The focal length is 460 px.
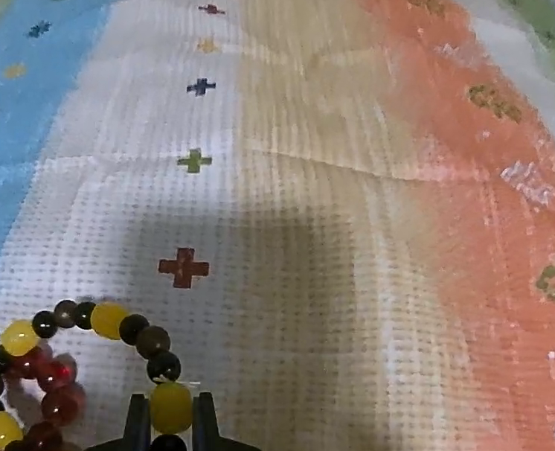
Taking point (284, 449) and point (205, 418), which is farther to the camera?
point (284, 449)

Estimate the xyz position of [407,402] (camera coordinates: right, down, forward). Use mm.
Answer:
(51, 62, 157)

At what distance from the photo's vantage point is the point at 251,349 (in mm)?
164

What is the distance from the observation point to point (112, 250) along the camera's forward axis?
18.5cm

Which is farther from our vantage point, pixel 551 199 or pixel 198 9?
pixel 198 9

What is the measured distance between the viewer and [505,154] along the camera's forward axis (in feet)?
0.82

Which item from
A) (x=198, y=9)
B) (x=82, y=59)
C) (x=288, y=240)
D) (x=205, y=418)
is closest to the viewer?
(x=205, y=418)

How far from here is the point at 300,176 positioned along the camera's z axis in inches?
8.53

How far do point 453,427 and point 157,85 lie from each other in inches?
9.21

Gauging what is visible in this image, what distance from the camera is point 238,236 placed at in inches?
7.67

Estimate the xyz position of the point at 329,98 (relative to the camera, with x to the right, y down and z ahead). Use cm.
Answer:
(3.2, -7.4, 26.0)

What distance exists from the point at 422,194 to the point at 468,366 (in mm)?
86

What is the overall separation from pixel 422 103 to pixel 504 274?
0.12 m

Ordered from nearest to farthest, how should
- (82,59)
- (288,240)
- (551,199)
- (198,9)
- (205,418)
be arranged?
(205,418), (288,240), (551,199), (82,59), (198,9)

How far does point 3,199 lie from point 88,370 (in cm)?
10.8

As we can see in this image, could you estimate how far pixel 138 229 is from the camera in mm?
192

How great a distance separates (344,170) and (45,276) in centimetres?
14.7

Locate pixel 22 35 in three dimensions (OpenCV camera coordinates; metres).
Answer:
(-0.194, -0.165, 0.308)

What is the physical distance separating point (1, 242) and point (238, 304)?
0.377 ft

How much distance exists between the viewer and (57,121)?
23.7 cm

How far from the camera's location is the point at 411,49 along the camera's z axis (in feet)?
1.02

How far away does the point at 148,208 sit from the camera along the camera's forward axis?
0.20m

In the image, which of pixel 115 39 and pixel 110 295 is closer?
pixel 110 295
